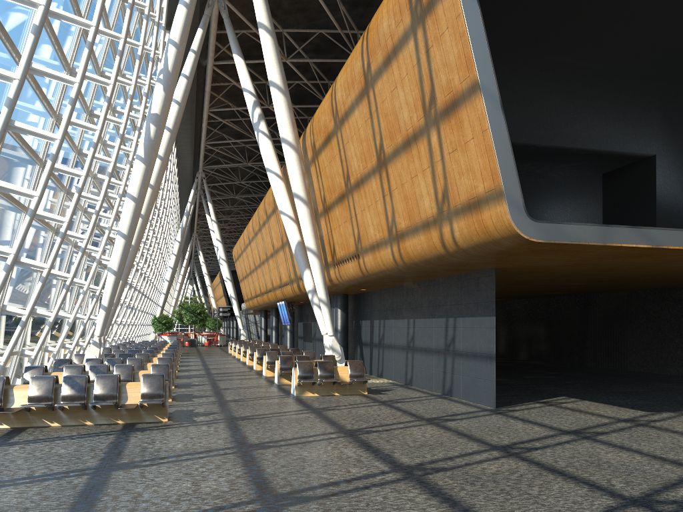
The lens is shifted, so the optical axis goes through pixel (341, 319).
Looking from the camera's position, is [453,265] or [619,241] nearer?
[619,241]

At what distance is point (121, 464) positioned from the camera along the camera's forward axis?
24.7 ft

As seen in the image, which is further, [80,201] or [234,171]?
[234,171]

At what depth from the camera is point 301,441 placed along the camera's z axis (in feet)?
29.8

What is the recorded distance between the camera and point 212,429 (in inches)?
396

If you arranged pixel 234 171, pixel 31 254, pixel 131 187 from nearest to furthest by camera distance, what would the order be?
pixel 31 254
pixel 131 187
pixel 234 171

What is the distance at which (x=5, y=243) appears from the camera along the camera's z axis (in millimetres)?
12276

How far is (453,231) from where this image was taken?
10.4 meters

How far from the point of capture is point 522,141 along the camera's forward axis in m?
15.4

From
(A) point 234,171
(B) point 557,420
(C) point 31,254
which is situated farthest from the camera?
(A) point 234,171

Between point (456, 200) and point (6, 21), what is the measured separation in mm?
7949

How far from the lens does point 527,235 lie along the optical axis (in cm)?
880

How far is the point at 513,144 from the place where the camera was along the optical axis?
15.6m

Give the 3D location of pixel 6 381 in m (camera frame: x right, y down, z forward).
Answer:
(-6.10, 1.13, 10.71)

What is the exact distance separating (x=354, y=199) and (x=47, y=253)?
8285 millimetres

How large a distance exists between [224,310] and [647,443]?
1961 inches

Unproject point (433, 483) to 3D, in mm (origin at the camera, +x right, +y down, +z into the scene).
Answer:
(1033, 1846, 6623)

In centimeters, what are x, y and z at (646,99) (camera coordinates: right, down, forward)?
(852, -615, 1642)

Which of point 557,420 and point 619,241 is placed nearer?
point 619,241

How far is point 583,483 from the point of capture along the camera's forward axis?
21.8ft

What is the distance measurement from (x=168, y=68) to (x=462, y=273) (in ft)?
33.7

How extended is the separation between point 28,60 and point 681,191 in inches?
645

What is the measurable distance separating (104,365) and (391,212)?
295 inches
